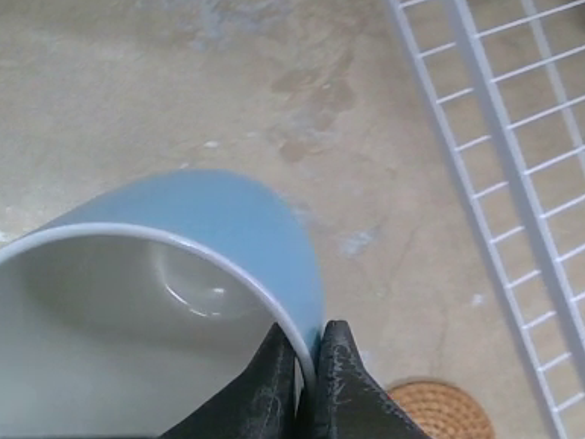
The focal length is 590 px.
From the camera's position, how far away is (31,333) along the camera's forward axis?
15.0cm

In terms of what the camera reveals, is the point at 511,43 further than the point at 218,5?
Yes

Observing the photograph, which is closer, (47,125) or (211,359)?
(211,359)

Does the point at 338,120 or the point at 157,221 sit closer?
the point at 157,221

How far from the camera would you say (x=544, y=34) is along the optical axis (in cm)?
37.1

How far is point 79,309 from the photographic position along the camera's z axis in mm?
168

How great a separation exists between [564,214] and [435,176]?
97mm

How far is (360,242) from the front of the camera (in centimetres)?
33.9

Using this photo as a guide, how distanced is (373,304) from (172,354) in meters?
0.18

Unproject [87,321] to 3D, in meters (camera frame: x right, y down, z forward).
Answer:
(-0.057, 0.029, 0.170)

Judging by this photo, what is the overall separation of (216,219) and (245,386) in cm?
4.6

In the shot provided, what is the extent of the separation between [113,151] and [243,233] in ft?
0.64

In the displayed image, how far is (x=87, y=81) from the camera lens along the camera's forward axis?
307 mm

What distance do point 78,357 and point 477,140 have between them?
0.885 ft

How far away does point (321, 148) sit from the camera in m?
0.34

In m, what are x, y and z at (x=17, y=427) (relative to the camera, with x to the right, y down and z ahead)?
(-0.063, 0.048, 0.140)

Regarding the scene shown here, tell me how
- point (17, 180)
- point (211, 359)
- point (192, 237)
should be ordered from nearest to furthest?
1. point (192, 237)
2. point (211, 359)
3. point (17, 180)

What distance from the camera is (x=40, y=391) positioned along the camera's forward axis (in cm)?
14.9

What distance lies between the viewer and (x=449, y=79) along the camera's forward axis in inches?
13.97

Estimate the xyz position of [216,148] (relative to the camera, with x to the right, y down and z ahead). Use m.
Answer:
(-0.040, -0.038, 0.322)

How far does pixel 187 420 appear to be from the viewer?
0.09m

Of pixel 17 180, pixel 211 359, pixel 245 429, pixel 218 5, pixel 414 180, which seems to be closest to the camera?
pixel 245 429

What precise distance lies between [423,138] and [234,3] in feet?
0.43
